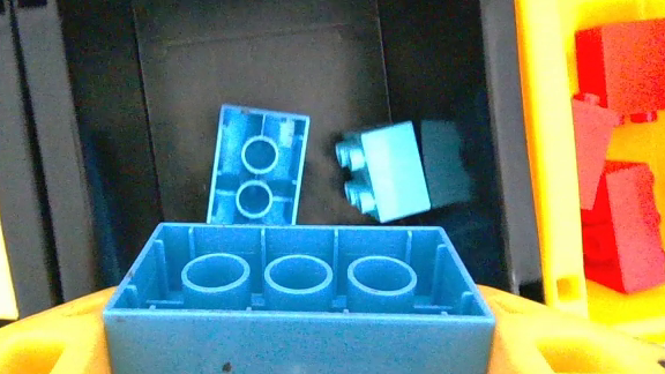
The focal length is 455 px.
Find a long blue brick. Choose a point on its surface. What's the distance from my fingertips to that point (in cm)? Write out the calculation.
Where the fingertips would meet: pixel (298, 315), depth: about 9.3 cm
Long blue brick: pixel (299, 322), depth: about 7.1 cm
Ahead = object depth - fingertip depth = 7.1 - 9.3 = -2.2 cm
Right of the fingertips: about 0.0 cm
Down from the fingertips: about -0.7 cm
Distance = sqrt(ahead^2 + right^2 + down^2) = sqrt((-2.2)^2 + 0.0^2 + (-0.7)^2) = 2.3 cm
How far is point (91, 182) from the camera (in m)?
0.109
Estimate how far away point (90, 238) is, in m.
0.105
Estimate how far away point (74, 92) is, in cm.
10.6
